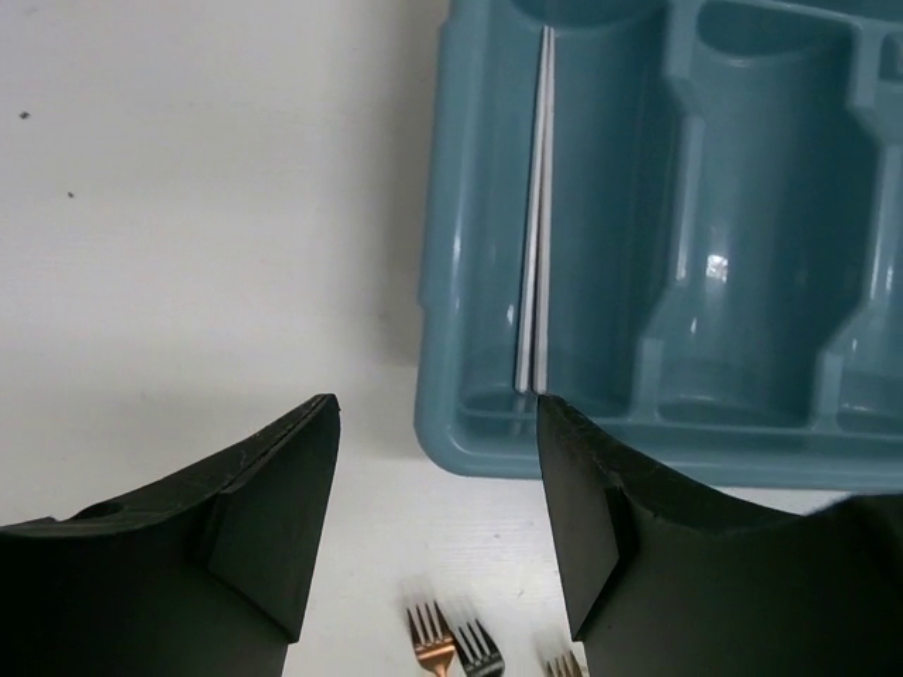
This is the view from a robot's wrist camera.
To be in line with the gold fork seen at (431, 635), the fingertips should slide 1.1 centimeters left.
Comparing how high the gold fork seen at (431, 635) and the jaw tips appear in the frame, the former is lower.
